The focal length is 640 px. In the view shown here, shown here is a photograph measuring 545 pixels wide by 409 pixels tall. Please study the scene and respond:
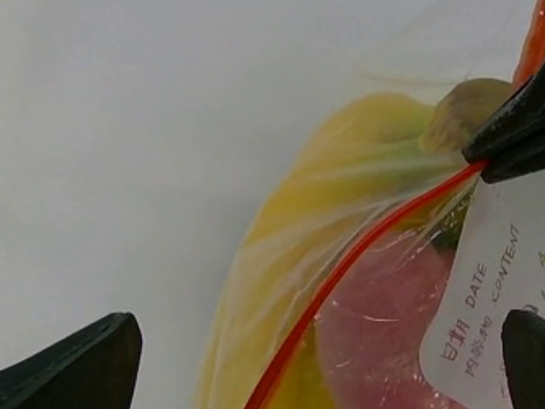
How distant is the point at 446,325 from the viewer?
175mm

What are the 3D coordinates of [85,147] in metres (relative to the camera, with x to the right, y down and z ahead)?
(-0.117, -0.035, 0.413)

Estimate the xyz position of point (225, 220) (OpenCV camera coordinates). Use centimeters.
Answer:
(-2.8, 1.0, 39.2)

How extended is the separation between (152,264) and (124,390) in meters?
0.257

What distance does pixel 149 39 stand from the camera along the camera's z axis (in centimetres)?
41.8

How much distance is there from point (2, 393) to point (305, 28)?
34.3 cm

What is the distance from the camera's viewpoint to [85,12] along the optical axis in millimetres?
428

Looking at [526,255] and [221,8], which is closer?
[526,255]

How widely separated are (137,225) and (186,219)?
3.1 centimetres

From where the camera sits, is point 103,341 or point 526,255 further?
point 526,255

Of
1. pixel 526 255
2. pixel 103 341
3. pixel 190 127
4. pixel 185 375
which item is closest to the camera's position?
pixel 103 341

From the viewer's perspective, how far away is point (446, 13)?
39.3cm

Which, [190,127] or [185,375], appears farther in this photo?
[190,127]

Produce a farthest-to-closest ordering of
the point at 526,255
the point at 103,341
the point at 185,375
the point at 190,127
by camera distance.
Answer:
the point at 190,127
the point at 185,375
the point at 526,255
the point at 103,341

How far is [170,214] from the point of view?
1.305 ft

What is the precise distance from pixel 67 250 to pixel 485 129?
0.308m

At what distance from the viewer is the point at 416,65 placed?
1.282 feet

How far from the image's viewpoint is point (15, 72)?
42.8 cm

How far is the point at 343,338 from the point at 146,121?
25.4cm

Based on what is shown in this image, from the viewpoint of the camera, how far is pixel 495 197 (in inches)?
7.00

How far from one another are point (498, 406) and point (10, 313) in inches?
12.57

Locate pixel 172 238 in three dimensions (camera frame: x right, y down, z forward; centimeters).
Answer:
(-6.1, 2.1, 39.5)

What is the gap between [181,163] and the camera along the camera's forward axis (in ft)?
1.319
